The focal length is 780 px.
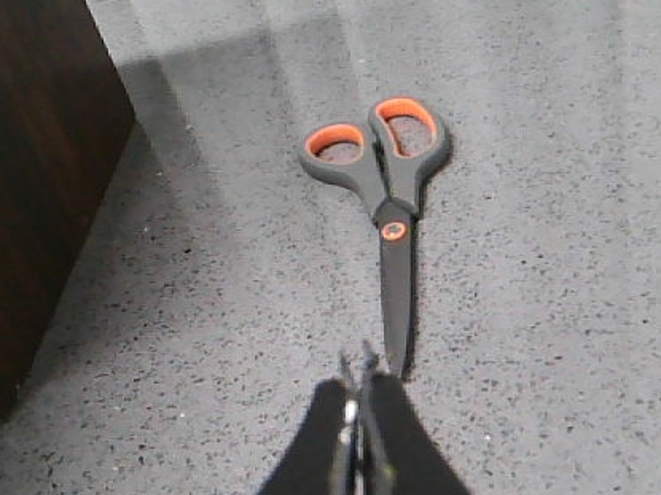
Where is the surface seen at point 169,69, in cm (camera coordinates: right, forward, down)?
(-11.8, 57.3, -13.1)

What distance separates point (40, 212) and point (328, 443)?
315 millimetres

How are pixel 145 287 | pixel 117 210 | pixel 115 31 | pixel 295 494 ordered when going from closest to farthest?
pixel 295 494
pixel 145 287
pixel 117 210
pixel 115 31

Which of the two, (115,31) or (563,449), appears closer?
(563,449)

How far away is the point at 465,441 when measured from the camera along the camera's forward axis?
26.3 cm

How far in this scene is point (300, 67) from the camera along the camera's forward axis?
523 millimetres

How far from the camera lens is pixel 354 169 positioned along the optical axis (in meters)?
0.390

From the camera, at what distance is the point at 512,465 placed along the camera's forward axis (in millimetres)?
252

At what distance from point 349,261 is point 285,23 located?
30.1 cm

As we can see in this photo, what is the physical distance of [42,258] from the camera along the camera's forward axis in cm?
36.8

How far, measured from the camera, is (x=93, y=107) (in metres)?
0.453

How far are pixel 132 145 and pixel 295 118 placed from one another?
0.343ft

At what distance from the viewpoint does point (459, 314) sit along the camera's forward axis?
1.017 feet

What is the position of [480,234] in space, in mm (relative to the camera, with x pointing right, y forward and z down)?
(67, 345, -6)

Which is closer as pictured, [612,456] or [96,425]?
[612,456]

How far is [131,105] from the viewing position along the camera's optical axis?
514 millimetres

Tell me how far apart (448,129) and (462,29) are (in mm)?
125

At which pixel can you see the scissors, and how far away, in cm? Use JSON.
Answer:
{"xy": [384, 183], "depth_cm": 38.1}
